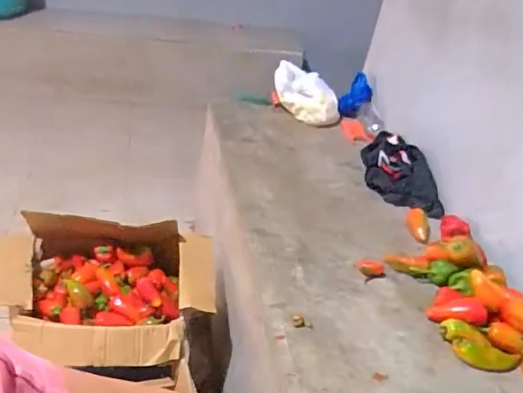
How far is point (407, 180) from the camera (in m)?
1.11
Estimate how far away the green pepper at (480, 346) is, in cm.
75.6
